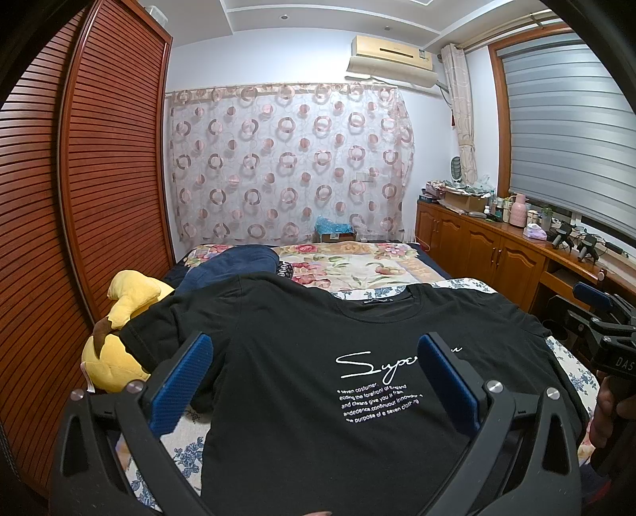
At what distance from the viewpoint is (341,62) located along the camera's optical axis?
5.464ft

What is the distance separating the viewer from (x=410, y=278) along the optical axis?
46.47 inches

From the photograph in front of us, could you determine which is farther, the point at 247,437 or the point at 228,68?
the point at 228,68

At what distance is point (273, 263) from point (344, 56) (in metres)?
2.282

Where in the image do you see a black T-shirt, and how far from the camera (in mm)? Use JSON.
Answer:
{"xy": [294, 357], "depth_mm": 285}

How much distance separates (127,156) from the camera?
0.728 meters

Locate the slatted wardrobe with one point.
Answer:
(60, 218)

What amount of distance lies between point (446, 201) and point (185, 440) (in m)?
2.185

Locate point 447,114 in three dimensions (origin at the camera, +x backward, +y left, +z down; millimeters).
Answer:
(-1932, -1381, -1564)

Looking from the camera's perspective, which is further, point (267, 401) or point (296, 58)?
point (296, 58)

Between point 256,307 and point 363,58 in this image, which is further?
point 363,58

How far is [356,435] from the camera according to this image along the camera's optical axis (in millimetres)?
204

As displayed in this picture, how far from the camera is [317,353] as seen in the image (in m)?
0.313

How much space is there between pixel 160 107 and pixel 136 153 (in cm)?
34.5

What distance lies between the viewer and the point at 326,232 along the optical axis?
210.5cm

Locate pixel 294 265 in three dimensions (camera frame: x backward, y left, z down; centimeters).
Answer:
(-133.3, 11.4, 1.0)

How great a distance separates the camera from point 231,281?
36.5cm

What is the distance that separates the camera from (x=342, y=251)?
1.510 meters

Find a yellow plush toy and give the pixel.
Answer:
(119, 326)

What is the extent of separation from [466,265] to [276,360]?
1802mm
